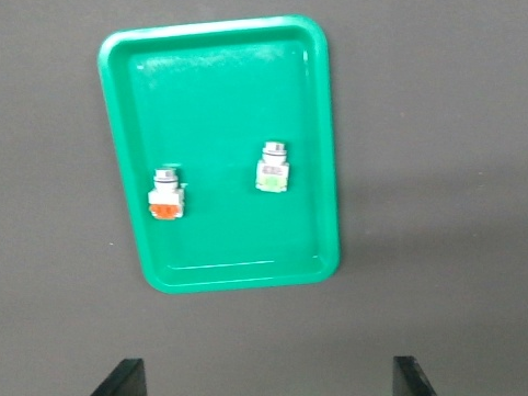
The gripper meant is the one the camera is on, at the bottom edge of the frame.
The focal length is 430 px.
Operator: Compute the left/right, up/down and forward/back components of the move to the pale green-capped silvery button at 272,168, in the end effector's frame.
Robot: The gripper should go 22 mm to the left, 100 mm up and 372 mm forward.
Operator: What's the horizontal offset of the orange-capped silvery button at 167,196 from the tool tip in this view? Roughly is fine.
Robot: 157 mm to the left, more or less.
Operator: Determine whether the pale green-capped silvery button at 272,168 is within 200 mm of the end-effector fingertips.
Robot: no
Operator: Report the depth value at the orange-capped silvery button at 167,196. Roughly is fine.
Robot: About 541 mm from the camera.
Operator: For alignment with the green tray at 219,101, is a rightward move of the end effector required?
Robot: no
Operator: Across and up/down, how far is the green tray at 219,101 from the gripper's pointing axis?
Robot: The alignment correction needed for the green tray at 219,101 in the end effector's frame is 88 mm to the left and 184 mm up.
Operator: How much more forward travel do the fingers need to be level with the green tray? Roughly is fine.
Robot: About 382 mm, forward only.
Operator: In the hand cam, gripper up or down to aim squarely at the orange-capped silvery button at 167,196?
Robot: It's up.
